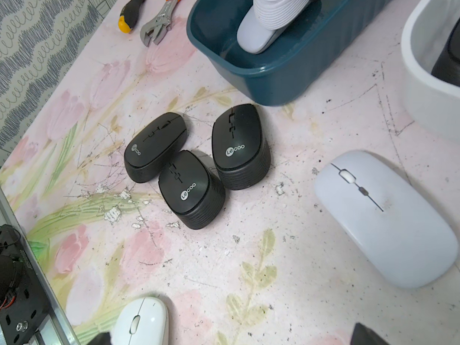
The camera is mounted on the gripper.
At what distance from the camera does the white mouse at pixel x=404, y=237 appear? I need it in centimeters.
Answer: roughly 17.7 cm
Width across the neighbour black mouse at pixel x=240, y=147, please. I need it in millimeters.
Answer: roughly 56 mm
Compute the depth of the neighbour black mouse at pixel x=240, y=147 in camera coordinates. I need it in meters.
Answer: roughly 0.249 m
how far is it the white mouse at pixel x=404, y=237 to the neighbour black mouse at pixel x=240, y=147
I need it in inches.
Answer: roughly 6.0 in
